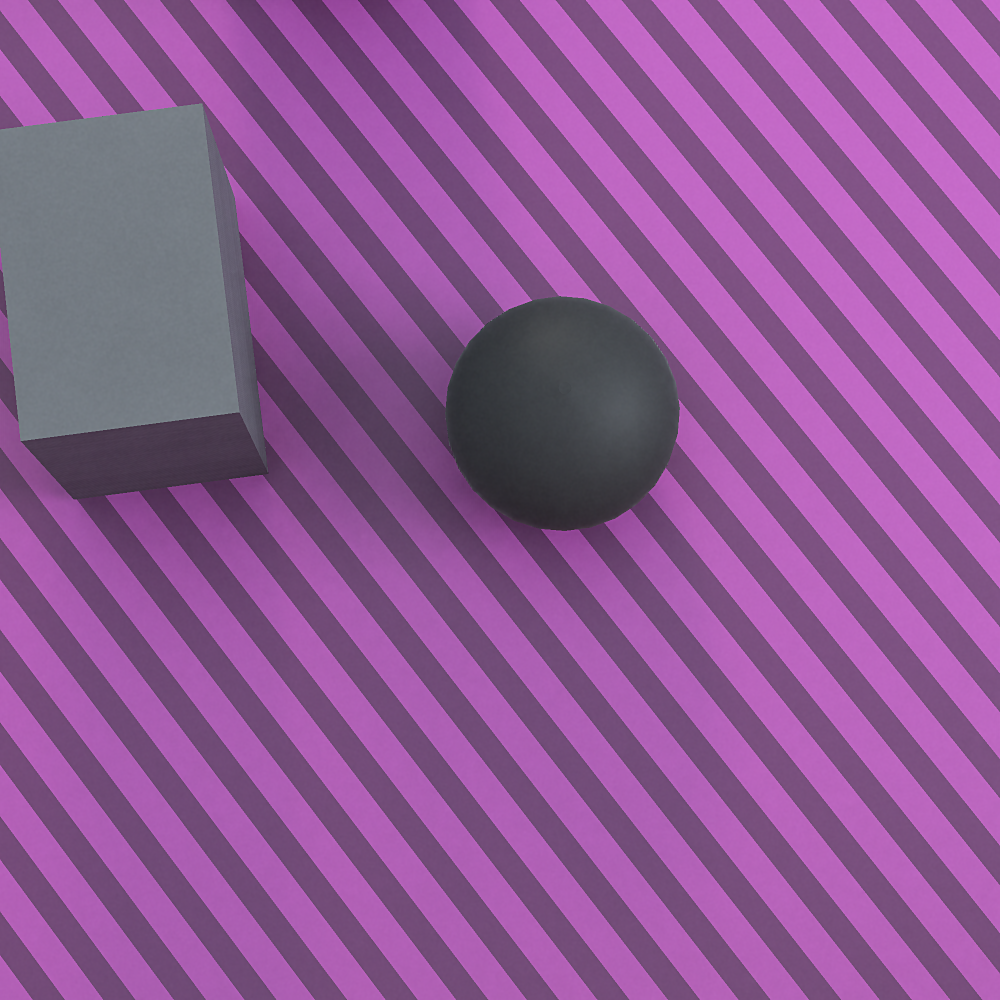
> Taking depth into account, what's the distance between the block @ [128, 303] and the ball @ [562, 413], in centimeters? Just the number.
7.7
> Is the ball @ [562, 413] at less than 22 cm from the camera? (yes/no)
No
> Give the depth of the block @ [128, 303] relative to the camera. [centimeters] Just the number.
44.8
